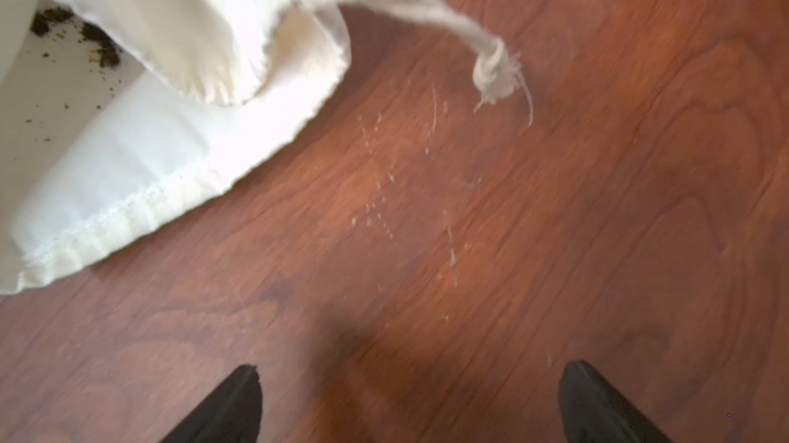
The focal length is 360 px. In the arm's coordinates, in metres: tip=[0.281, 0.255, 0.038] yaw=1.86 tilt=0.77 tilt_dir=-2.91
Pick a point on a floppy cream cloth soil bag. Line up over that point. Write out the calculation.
Floppy cream cloth soil bag: at (81, 138)
Spot straight below the gripper: (412, 369)
Error right in the image ≈ -0.118 m
Error up in the image ≈ 0.072 m
Image right, in the arm's axes = (cos(yaw), sin(yaw)) = (cos(1.86), sin(1.86)) = (-0.285, 0.958)
Image up, in the arm's axes = (-sin(yaw), cos(yaw)) = (-0.958, -0.285)
Move = error right × image right + error up × image up = -0.118 × (-0.285, 0.958) + 0.072 × (-0.958, -0.285) = (-0.035, -0.134) m
Target = tip + move = (0.281, 0.255) + (-0.035, -0.134) = (0.246, 0.121) m
Distance to move = √((-0.035)² + (-0.134)²) = 0.138 m
Lined up before the move (within 0.02 m)? 0.138 ≥ 0.02, so no
